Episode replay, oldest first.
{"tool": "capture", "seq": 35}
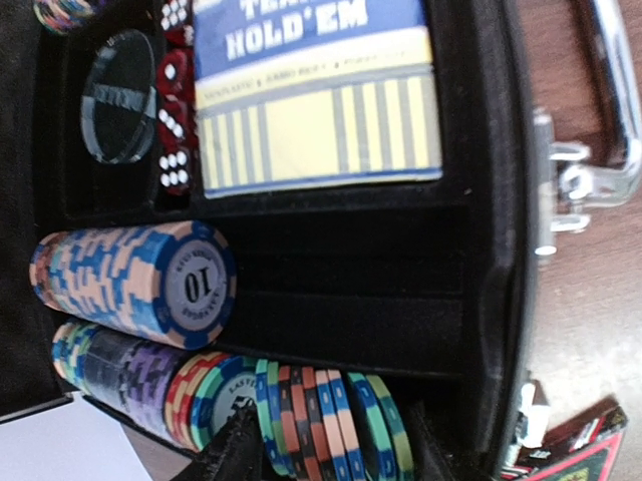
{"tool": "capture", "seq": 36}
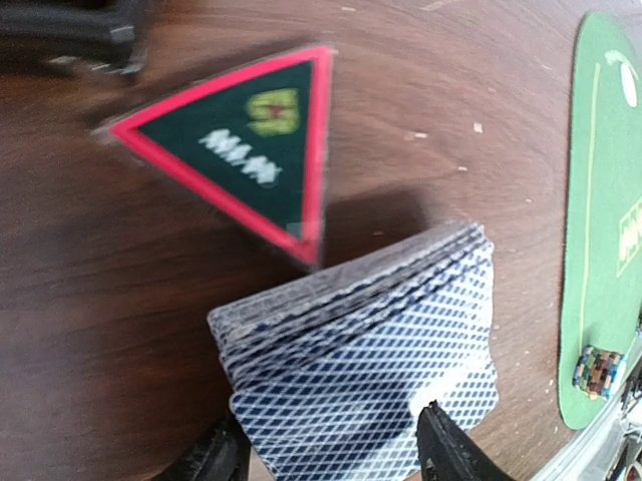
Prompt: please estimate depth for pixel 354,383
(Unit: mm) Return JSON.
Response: {"answer_mm": 82}

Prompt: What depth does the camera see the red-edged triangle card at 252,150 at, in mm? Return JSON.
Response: {"answer_mm": 77}

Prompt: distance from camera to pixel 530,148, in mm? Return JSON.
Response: {"answer_mm": 147}

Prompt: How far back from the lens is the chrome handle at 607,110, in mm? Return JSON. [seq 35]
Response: {"answer_mm": 67}

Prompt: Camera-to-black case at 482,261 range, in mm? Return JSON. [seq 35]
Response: {"answer_mm": 61}

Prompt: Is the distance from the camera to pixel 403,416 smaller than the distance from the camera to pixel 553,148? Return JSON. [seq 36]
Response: {"answer": true}

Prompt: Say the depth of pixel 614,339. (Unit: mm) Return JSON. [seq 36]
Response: {"answer_mm": 272}

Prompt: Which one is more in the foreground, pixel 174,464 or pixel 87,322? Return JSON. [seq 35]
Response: {"answer": "pixel 87,322"}

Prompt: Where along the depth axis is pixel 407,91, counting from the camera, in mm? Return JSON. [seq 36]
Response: {"answer_mm": 108}

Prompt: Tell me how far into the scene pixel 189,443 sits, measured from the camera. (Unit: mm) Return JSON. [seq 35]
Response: {"answer_mm": 91}

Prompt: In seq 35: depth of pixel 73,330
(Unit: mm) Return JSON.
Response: {"answer_mm": 125}

